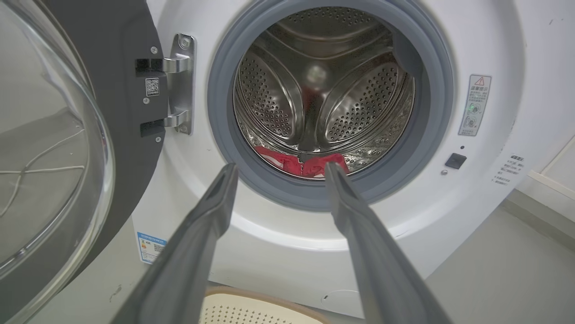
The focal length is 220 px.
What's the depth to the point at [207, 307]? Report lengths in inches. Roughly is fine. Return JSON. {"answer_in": 16}
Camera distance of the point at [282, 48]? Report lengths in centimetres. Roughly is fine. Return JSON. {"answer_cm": 62}
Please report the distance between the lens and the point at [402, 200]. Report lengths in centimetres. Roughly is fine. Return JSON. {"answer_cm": 37}
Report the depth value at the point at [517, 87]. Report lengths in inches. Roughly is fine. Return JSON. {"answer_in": 10}
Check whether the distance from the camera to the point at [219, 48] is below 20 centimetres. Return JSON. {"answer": false}
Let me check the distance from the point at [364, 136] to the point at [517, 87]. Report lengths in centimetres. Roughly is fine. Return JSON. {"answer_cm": 48}
